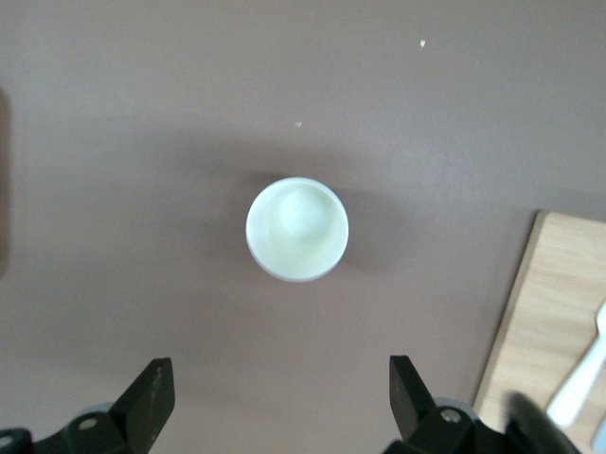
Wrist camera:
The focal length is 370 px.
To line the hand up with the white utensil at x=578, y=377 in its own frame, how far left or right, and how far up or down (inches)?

You'd move 10.2in right and 3.7in down.

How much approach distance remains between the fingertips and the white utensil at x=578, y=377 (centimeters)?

15.3cm or so.

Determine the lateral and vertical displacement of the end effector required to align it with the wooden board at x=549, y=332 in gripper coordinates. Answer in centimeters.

It's 23.2cm right and 5.3cm down in the gripper's frame.

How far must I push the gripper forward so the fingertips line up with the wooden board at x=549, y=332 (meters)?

0.156m along the approach axis.

